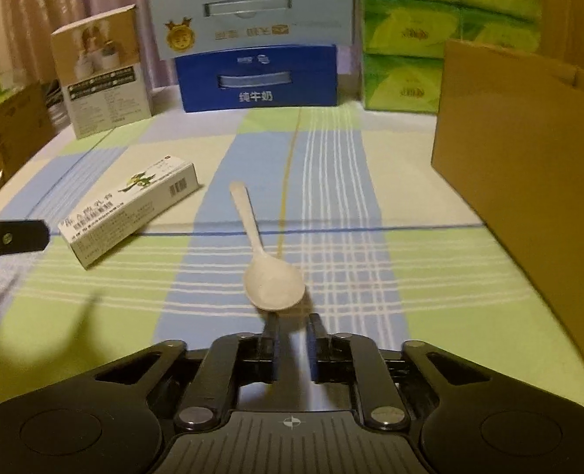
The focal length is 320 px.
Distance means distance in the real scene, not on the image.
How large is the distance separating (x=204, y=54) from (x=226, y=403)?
1.441 feet

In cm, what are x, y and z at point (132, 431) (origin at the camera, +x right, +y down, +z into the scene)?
(-2.9, 3.6, 4.7)

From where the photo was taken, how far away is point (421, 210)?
24.5cm

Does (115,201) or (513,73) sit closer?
(513,73)

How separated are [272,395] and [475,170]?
21.7 cm

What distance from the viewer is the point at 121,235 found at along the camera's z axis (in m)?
0.23

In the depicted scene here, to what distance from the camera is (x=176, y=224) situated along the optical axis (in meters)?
0.25

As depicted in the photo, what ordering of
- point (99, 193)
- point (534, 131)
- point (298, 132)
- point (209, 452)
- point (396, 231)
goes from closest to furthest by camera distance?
point (209, 452), point (534, 131), point (396, 231), point (99, 193), point (298, 132)

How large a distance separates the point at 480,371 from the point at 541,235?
0.15 m

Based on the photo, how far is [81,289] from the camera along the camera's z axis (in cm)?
19.8

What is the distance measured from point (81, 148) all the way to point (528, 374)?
542 mm

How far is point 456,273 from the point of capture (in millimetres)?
194

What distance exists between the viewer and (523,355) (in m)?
0.14

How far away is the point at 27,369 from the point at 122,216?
0.14 metres

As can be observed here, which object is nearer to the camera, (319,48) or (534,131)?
(534,131)

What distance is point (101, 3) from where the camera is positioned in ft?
3.23

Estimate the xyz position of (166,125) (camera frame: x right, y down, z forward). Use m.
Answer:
(-0.173, -0.154, 0.410)

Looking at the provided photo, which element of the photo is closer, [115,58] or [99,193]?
[99,193]

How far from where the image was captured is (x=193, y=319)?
0.18m

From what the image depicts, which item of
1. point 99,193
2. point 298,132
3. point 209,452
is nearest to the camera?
point 209,452

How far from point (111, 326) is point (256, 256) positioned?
0.10 metres

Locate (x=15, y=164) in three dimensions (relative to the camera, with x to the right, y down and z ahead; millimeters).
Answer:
(-931, -250, 791)

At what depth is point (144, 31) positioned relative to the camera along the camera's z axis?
110.6 centimetres
